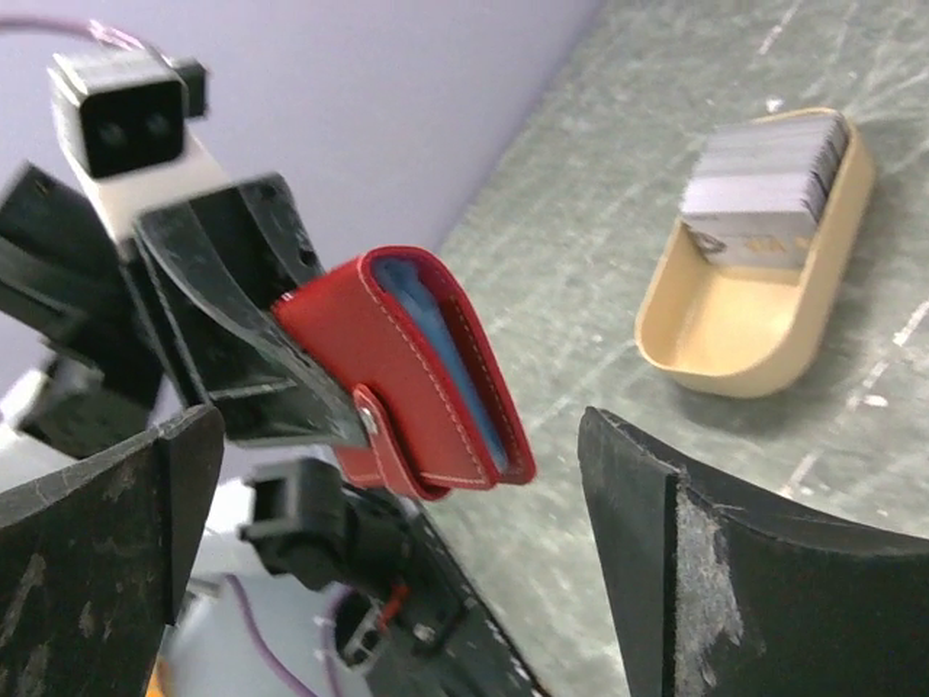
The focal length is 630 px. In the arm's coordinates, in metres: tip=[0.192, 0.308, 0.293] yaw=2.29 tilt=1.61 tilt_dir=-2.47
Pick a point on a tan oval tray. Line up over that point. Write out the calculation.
Tan oval tray: pixel (742, 341)
Going straight down, the gripper lands at: (857, 672)
Offset right in the picture ≈ 0.018 m (measured parallel to the ground, though from here the point appears left of the landing spot)
Offset up in the picture ≈ 0.193 m
Picture right, in the arm's axes = (cos(yaw), sin(yaw)) = (cos(2.29), sin(2.29)) = (-0.659, 0.752)
Picture up, in the arm's axes = (-sin(yaw), cos(yaw)) = (-0.752, -0.659)
Move = offset right × picture right + offset up × picture up = 0.018 × (-0.659, 0.752) + 0.193 × (-0.752, -0.659) = (-0.157, -0.114) m
Target = tip + move = (0.192, 0.308) + (-0.157, -0.114) = (0.035, 0.194) m
Distance to move = √((-0.157)² + (-0.114)²) = 0.194 m
Lined up before moving (within 0.02 m)? 0.194 ≥ 0.02, so no
